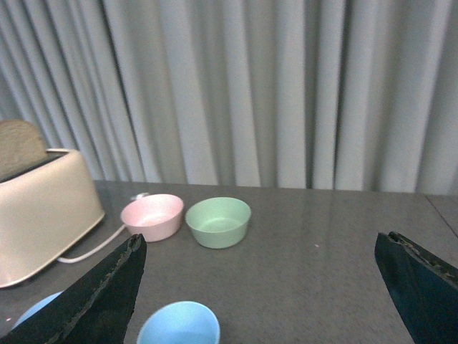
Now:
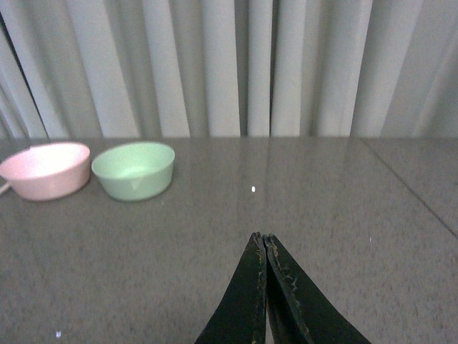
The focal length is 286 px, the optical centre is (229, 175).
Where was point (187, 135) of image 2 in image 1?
[258, 185]
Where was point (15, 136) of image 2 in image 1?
[122, 179]
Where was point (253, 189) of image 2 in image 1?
[317, 245]
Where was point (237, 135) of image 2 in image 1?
[303, 188]
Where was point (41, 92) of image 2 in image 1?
[145, 147]
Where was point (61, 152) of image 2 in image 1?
[160, 201]
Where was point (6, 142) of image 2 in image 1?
[116, 185]
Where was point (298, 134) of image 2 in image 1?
[360, 189]
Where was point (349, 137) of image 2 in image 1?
[414, 194]
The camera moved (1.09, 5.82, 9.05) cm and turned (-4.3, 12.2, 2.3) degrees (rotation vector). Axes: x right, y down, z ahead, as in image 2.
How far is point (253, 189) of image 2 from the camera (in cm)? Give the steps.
Same point in image 1: (317, 245)
Lens distortion: small
Without the rotation = (317, 245) rotated by (4.3, -12.2, -2.3) degrees = (255, 218)
Shift in y = 218 − 189 = 29 px
Pixels from centre = 218 − 175 = 43 px
Depth = (focal length × move down − pixels from centre × move ahead) ÷ shift = (286 × 5.82 − 43 × 9.05) ÷ 29 = (1664.52 − 389.15) ÷ 29 = 1275.37 ÷ 29 = 44.0 cm
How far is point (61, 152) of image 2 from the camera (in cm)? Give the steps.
Same point in image 1: (160, 201)
Lens distortion: small
Without the rotation = (160, 201) rotated by (4.3, -12.2, -2.3) degrees = (92, 185)
Shift in y = 185 − 152 = 33 px
Pixels from centre = 185 − 175 = 10 px
Depth = (focal length × move down − pixels from centre × move ahead) ÷ shift = (286 × 5.82 − 10 × 9.05) ÷ 33 = (1664.52 − 90.5) ÷ 33 = 1574.02 ÷ 33 = 47.7 cm
